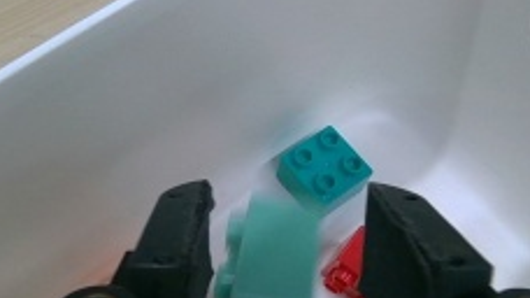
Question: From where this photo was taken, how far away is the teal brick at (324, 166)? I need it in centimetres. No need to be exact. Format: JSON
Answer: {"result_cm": 23}

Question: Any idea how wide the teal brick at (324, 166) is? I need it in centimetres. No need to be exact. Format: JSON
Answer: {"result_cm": 3}

